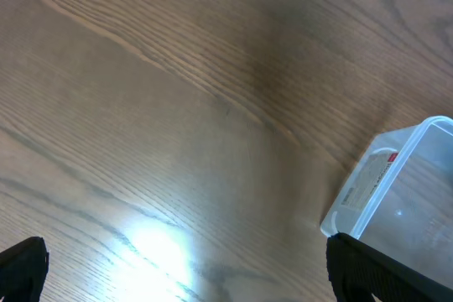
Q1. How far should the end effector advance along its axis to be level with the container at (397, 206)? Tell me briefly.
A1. It's 236 mm.

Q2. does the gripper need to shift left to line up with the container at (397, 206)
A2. No.

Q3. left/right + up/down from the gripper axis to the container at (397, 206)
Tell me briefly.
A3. Move 284 mm to the right and 163 mm down.

